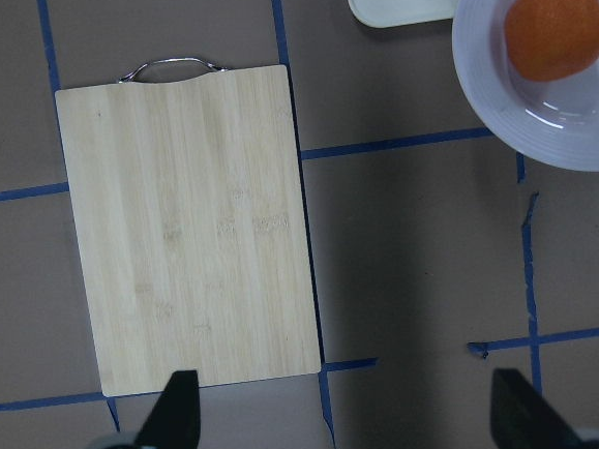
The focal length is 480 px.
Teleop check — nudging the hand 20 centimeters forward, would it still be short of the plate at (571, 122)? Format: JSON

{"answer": true}

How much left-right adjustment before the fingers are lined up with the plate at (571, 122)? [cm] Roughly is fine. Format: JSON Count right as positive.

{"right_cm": 24}

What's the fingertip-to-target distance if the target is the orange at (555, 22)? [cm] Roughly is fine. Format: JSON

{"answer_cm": 36}

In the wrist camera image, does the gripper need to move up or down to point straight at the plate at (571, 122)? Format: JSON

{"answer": "up"}

